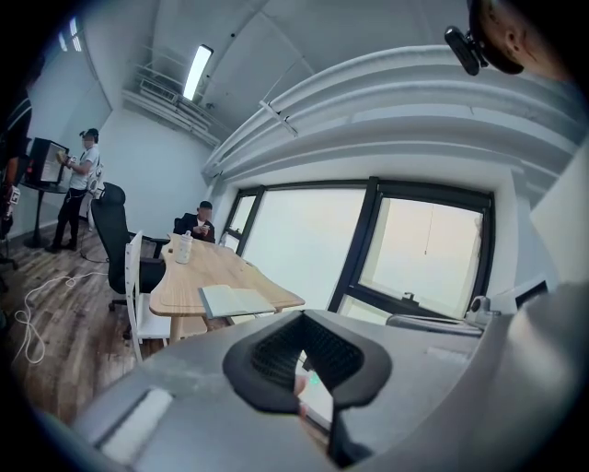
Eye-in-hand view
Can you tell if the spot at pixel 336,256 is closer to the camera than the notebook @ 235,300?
no
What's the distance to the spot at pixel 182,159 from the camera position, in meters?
It's about 2.305 m away.
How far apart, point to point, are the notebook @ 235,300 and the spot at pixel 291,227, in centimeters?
Best guess: 109.8 cm.
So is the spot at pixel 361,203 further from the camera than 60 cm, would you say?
yes
